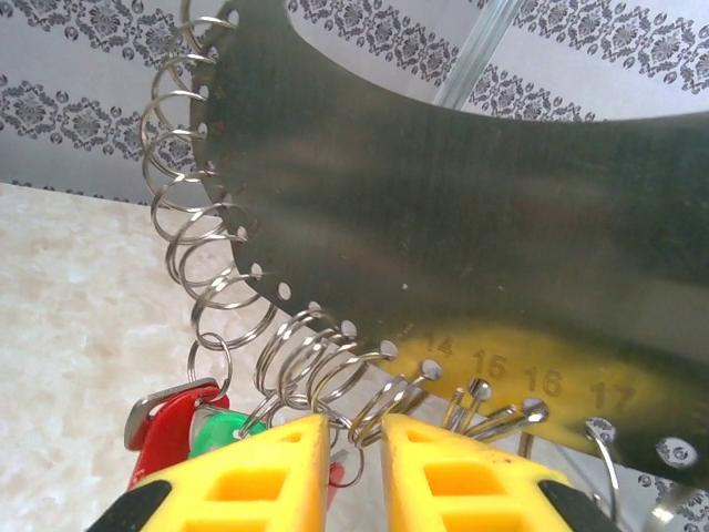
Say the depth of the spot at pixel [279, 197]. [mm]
107 millimeters
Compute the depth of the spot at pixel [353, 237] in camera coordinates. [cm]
9.6 centimeters
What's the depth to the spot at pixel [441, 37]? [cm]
72.6 centimeters
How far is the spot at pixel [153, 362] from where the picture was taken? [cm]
39.9 centimeters
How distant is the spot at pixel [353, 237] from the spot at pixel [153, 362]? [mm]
367 millimeters
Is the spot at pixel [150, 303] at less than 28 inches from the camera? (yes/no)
Yes
